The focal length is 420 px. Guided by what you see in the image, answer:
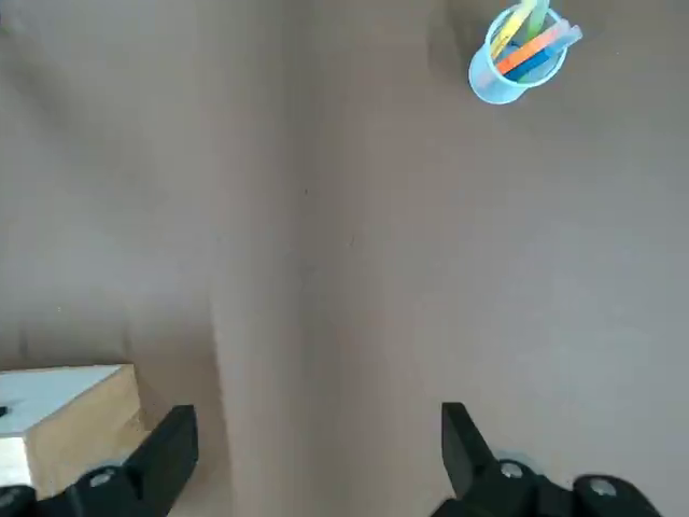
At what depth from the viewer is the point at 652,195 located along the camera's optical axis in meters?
0.565

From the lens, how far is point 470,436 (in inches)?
4.48

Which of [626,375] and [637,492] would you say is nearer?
[637,492]

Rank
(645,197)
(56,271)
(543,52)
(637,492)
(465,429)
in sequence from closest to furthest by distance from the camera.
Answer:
1. (637,492)
2. (465,429)
3. (543,52)
4. (645,197)
5. (56,271)

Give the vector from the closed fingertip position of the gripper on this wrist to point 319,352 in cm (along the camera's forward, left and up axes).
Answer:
(46.8, 3.1, -8.3)

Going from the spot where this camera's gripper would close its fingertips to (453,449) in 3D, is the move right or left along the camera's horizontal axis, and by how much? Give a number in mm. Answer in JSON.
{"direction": "right", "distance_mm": 41}

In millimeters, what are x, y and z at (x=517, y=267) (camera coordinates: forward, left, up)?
(589, -243, -10)

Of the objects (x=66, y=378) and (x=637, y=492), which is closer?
(x=637, y=492)

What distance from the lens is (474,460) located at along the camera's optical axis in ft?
0.345

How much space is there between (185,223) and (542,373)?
566 millimetres

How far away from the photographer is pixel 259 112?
1.912 ft

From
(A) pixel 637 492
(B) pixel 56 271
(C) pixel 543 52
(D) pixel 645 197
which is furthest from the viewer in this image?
(B) pixel 56 271

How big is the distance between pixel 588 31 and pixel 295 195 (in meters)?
0.445

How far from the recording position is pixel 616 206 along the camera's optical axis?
0.569 meters

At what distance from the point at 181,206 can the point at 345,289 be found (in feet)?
0.879

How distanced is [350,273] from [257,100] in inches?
10.83

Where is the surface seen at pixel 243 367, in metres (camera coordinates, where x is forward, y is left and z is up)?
(0.635, 0.155, -0.164)

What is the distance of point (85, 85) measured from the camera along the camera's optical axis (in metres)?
0.593

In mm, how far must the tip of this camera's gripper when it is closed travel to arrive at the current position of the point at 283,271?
464

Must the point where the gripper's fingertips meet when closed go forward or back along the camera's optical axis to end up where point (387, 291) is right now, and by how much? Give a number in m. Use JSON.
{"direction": "forward", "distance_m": 0.449}

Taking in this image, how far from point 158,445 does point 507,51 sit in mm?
558

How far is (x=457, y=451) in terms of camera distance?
4.69 inches

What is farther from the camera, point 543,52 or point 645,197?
point 645,197

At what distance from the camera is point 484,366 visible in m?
0.611

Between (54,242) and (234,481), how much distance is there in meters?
0.464

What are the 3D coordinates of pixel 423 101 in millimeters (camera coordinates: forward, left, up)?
(567, -106, 216)

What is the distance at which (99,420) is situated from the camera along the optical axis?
557mm
